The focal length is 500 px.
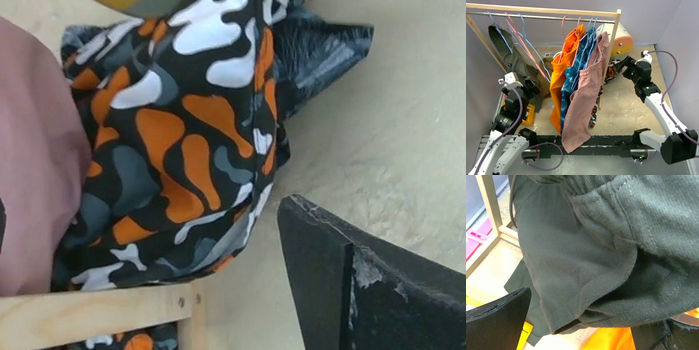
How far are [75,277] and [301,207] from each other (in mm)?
189

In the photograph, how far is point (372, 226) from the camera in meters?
0.34

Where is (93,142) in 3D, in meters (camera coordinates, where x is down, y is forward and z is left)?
(-0.021, 0.317, 0.092)

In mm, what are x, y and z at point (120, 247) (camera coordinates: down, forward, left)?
(42, 282, 65)

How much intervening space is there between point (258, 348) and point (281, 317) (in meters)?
0.03

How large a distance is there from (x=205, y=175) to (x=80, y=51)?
0.700ft

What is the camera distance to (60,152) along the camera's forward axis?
0.923 ft

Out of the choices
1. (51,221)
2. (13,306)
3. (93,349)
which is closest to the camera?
(13,306)

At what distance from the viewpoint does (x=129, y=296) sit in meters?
0.28

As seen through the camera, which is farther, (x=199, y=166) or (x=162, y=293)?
(x=162, y=293)

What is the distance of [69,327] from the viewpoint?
0.23 meters

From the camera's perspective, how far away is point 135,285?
28.9 cm

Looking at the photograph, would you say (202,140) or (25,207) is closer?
(25,207)

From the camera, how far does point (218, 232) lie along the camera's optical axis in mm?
277

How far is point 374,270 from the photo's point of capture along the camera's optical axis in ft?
0.31

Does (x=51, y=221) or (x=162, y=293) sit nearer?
(x=51, y=221)

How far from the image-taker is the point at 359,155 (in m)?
0.35

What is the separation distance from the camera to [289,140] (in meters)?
0.37

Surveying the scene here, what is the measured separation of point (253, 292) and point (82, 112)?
0.17 m

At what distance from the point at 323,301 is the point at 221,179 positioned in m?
0.15

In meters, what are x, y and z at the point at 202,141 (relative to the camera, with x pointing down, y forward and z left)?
(-0.017, 0.258, 0.016)

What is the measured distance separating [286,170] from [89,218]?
14.8 cm

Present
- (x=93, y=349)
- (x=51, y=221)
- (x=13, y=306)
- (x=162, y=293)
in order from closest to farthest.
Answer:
(x=13, y=306)
(x=51, y=221)
(x=93, y=349)
(x=162, y=293)
